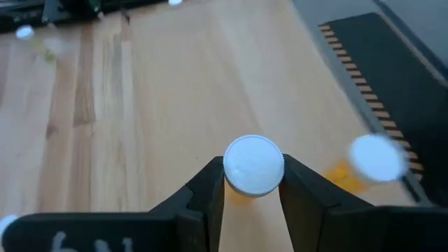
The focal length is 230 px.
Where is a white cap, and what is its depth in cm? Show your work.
Position in the image: (254, 161)
Edges: (253, 135), (253, 196)
Span in pixels = 196 − 135 = 61 px
Physical span ≈ 2.6 cm
Distance = focal length × physical span ÷ span in pixels = 230 × 2.6 ÷ 61 = 9.8 cm
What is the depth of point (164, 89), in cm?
22.1
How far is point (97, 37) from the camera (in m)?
0.48
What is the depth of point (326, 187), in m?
0.07
